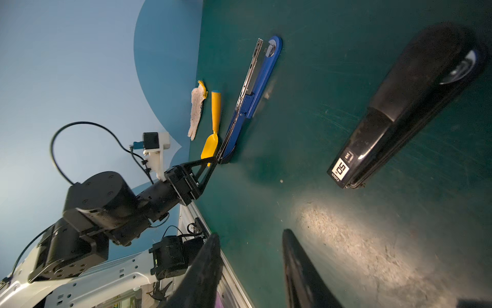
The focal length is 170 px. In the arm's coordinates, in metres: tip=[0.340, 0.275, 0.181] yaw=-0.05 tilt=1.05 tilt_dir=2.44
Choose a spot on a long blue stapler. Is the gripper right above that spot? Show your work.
Long blue stapler: pixel (250, 95)
Spot straight below the gripper: (366, 198)
Gap right in the image: about -0.183 m
Gap up in the image: about 0.157 m
Image right, in the arm's axes = (cos(yaw), sin(yaw)) = (cos(-0.05), sin(-0.05)) = (0.999, -0.050)
Image up, in the arm's axes = (-sin(yaw), cos(yaw)) = (0.050, 0.999)
Move = gap right * image right + gap up * image up = -0.183 * (0.999, -0.050) + 0.157 * (0.050, 0.999) = (-0.175, 0.166) m
Target = tip + move = (0.340, 0.275) + (-0.175, 0.166) = (0.165, 0.441) m
Length of the move = sqrt((-0.175)^2 + 0.166^2) = 0.241 m
Lined up (within 0.02 m)? 0.241 >= 0.02, so no
